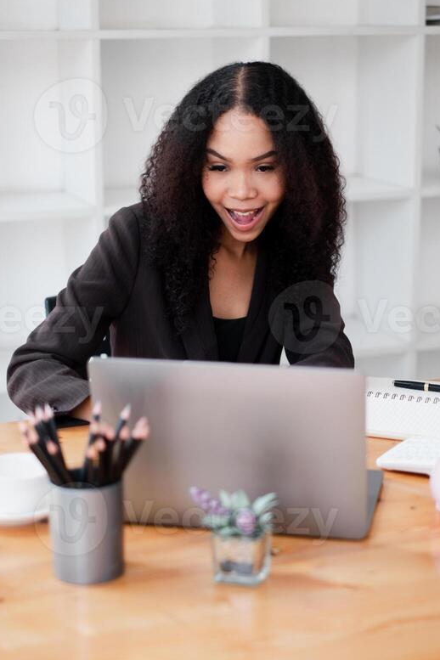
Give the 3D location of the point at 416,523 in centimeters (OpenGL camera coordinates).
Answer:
(27, -27, -140)

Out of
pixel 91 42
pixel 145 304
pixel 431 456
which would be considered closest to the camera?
pixel 431 456

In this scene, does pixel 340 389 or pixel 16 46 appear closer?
pixel 340 389

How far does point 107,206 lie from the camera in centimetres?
294

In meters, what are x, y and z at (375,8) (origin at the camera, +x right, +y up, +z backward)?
(0.51, 1.06, -3.33)

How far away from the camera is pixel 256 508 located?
1.19 meters

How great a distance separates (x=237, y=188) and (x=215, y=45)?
1.43m

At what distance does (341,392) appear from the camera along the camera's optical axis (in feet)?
4.10

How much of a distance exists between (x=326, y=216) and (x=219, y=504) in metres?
1.07

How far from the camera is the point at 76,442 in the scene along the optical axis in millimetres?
1687

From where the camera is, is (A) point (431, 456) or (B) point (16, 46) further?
(B) point (16, 46)

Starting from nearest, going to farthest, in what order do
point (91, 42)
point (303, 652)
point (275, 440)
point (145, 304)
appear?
point (303, 652), point (275, 440), point (145, 304), point (91, 42)

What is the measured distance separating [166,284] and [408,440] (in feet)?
2.17

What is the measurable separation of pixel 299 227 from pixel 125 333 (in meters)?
0.43

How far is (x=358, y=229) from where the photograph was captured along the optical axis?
3.54 metres

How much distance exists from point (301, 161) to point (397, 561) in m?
0.95

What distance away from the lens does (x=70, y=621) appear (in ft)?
3.73

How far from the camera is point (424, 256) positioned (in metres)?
3.71

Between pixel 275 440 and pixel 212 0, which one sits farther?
pixel 212 0

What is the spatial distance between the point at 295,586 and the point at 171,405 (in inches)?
10.8

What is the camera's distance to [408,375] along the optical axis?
3365 millimetres

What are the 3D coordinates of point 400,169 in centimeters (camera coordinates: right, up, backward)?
(59, 52, -330)

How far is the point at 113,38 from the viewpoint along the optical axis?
9.24ft
